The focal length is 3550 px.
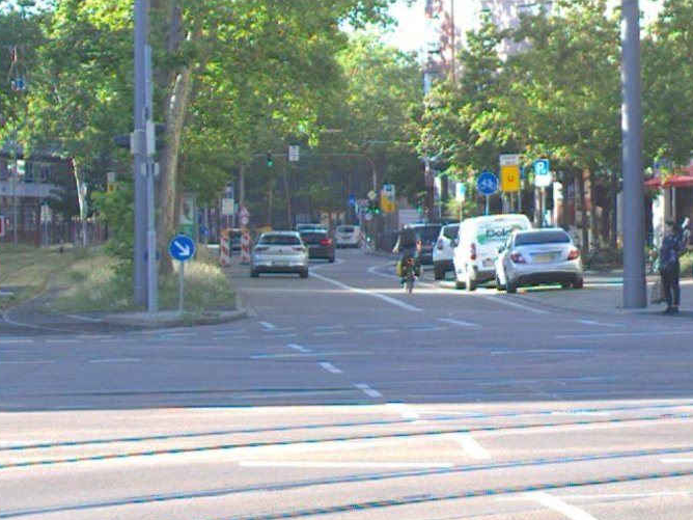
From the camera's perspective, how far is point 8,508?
2021 centimetres

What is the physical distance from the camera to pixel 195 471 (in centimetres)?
2239

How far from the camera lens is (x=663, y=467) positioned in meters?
22.6

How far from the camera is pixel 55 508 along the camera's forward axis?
66.2 ft

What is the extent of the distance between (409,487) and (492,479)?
0.64 metres

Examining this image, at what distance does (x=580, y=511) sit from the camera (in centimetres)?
1928

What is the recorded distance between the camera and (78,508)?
794 inches

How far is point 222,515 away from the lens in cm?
1946

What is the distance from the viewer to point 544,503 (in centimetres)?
1996

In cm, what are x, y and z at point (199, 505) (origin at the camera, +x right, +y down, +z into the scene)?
(-83, 138, 2019)

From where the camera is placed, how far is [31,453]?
25.1 metres

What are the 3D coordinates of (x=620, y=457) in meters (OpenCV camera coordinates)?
(1.85, 1.32, 23.88)

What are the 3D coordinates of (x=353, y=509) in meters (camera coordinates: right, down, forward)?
(0.04, 1.39, 19.98)
